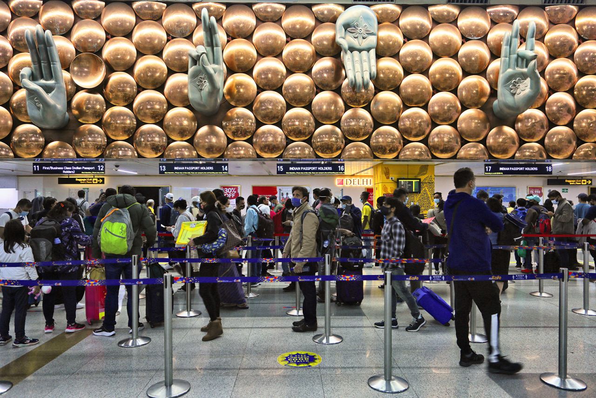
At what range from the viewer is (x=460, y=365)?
399 cm

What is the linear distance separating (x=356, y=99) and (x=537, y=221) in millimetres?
5226

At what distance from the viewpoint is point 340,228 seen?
6.64 m

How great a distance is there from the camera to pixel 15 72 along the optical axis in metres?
8.83

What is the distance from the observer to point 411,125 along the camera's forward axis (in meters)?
9.21

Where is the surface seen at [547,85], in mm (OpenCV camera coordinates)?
(5957, -2720, 9523)

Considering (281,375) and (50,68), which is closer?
(281,375)

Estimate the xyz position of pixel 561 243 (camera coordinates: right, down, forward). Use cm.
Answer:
(554, 93, 839)

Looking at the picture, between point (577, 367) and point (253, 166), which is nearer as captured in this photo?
point (577, 367)

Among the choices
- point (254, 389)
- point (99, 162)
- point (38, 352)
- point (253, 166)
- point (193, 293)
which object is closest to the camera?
point (254, 389)

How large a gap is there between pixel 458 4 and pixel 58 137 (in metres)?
9.84

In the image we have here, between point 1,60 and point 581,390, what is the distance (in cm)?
1166

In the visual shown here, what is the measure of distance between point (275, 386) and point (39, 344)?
10.2 ft

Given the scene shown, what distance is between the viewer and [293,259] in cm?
477

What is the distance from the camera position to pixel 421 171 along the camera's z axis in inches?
408

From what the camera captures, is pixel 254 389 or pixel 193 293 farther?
pixel 193 293

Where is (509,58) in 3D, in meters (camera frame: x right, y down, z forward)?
(4.62, -3.06, 8.73)

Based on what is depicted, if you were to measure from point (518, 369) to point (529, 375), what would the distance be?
0.22 meters

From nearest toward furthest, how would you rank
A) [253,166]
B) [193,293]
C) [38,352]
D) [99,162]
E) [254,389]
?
1. [254,389]
2. [38,352]
3. [193,293]
4. [99,162]
5. [253,166]

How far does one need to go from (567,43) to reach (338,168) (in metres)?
6.20

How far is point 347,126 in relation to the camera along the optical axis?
9172 millimetres

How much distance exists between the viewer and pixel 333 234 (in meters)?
5.45

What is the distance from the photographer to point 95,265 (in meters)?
5.42
